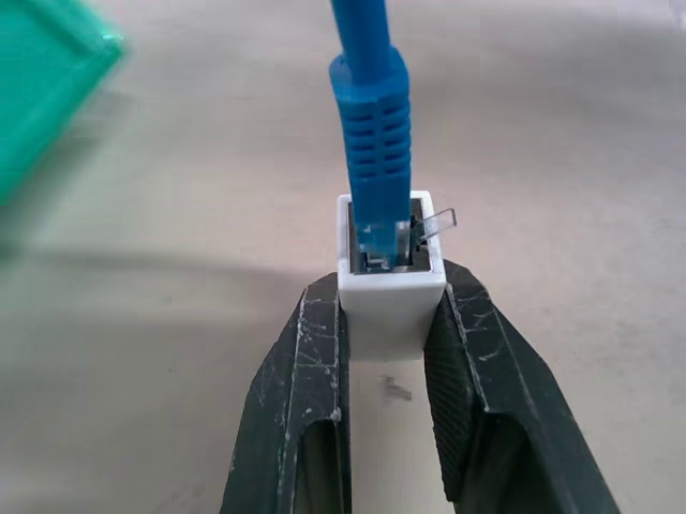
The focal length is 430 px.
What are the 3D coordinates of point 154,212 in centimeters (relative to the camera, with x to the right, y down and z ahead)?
(-6.3, -1.6, 14.1)

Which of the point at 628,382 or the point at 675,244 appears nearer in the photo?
the point at 628,382

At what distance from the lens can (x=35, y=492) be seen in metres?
0.091

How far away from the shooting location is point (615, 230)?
147 millimetres

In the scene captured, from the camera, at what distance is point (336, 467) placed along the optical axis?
62mm

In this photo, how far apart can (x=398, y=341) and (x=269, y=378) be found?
0.097 feet

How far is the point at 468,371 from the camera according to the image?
0.062m

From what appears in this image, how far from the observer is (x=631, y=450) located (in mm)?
103

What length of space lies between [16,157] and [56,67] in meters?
0.035

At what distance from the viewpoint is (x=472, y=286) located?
7.7cm

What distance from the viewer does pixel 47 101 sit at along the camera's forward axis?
0.122m

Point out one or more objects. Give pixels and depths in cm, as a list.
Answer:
- white coupler (388, 301): 7.5 cm

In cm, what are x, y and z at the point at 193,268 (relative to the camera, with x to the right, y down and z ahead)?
(-4.6, 0.3, 12.9)

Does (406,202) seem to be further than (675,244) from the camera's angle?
No

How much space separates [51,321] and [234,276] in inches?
1.99

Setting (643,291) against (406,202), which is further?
(643,291)

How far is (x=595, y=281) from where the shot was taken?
13.4cm
